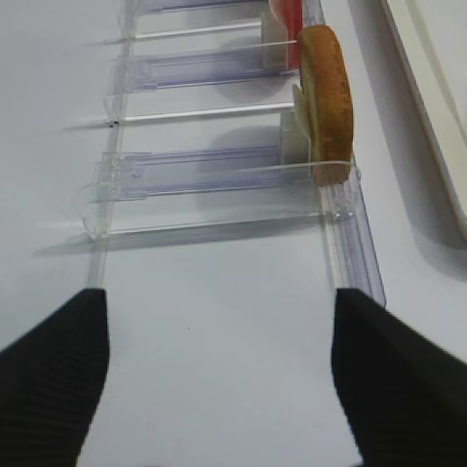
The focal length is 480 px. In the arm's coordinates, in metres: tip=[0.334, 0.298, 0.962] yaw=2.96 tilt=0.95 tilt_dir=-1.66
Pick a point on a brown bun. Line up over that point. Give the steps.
Brown bun: at (328, 97)
Going straight down, the gripper lands at: (255, 426)
Offset right in the picture ≈ 0.051 m
Offset up in the picture ≈ 0.151 m
Picture right, in the arm's axes = (cos(yaw), sin(yaw)) = (cos(2.96), sin(2.96)) = (-0.984, 0.181)
Picture up, in the arm's axes = (-sin(yaw), cos(yaw)) = (-0.181, -0.984)
Move = offset right × picture right + offset up × picture up = 0.051 × (-0.984, 0.181) + 0.151 × (-0.181, -0.984) = (-0.078, -0.139) m
Goal = tip + move = (0.334, 0.298) + (-0.078, -0.139) = (0.256, 0.159) m
Length of the move = √((-0.078)² + (-0.139)²) = 0.159 m
Lined up before moving (within 0.02 m)? 0.159 ≥ 0.02, so no
